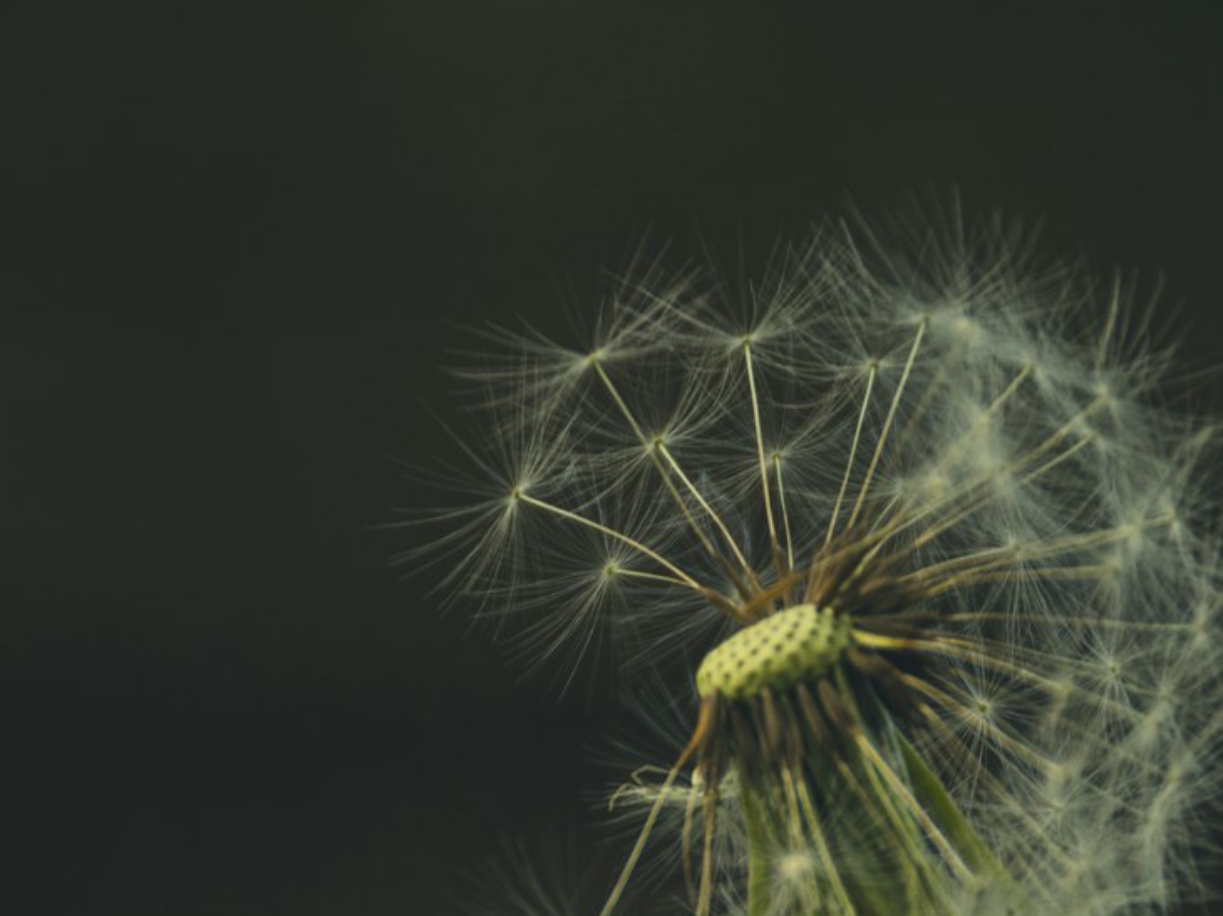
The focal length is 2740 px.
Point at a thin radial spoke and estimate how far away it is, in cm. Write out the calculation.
Pixel: (761, 451)
Edge pixels: (744, 335), (779, 570)
Span in the image = sqrt((779 - 744)**2 + (570 - 335)**2) = 238 px
Actual span ~ 1.2 cm
Depth = focal length * actual span / span in the image = 2740 * 1.2 / 238 = 13.8 cm
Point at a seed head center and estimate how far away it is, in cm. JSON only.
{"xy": [774, 652], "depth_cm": 12.4}
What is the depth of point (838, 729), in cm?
12.5
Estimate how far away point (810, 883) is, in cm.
12.6
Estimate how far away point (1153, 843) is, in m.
0.145
